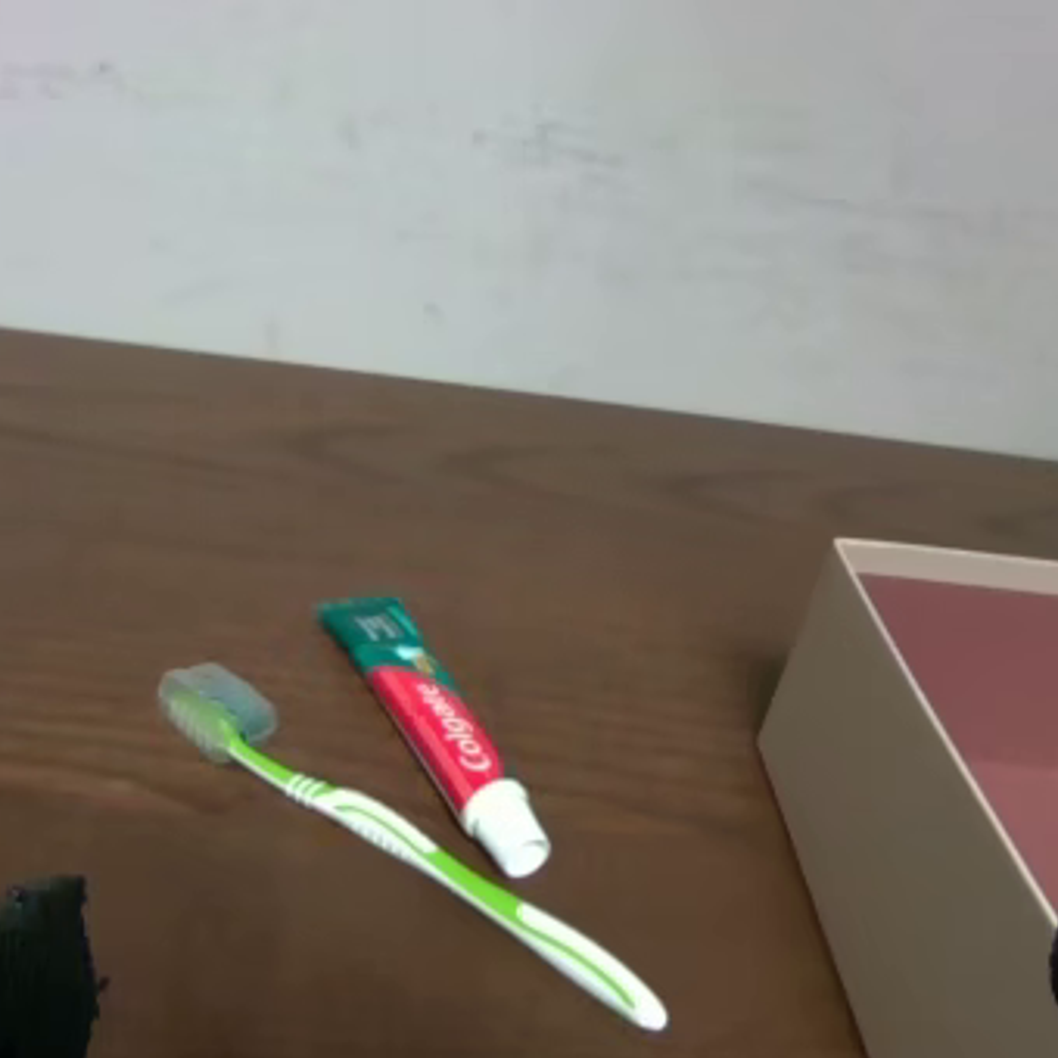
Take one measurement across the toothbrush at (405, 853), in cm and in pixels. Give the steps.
True size ≈ 18.5 cm
Endpoints: (166, 675), (635, 1025)
Size in pixels = √((635 - 166)² + (1025 - 675)²) = 585 px
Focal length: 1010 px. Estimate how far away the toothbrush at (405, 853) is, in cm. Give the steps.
Depth = focal length × true size / size in pixels = 1010 × 18.5 / 585 = 31.9 cm
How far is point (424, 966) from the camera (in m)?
0.28
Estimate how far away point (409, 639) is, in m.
0.37
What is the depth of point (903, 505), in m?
0.58
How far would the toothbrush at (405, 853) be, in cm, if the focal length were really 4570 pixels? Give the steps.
Depth = focal length × true size / size in pixels = 4570 × 18.5 / 585 = 144.5 cm
